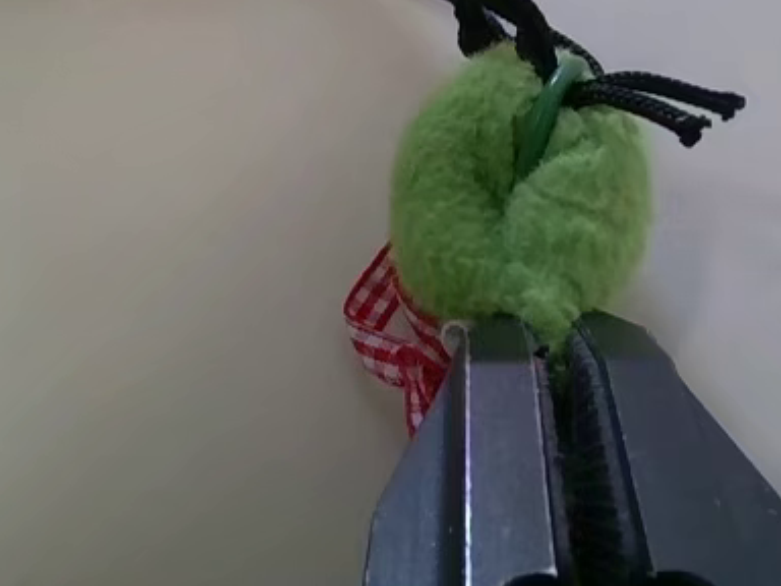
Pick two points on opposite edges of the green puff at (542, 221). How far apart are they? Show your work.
Actual size ≈ 3.3 cm
Edges: (404, 139), (629, 273)
Size in the image = √((629 - 404)² + (273 - 139)²) = 262 px
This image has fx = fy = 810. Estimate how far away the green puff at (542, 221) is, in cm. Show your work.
Distance from the camera = focal length × actual size / size in the image = 810 × 3.3 / 262 = 10.2 cm
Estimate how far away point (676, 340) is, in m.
0.113
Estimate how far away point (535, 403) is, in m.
0.073
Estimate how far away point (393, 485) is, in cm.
6.8
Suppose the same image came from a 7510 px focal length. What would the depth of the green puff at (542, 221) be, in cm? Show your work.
Distance from the camera = focal length × actual size / size in the image = 7510 × 3.3 / 262 = 94.6 cm
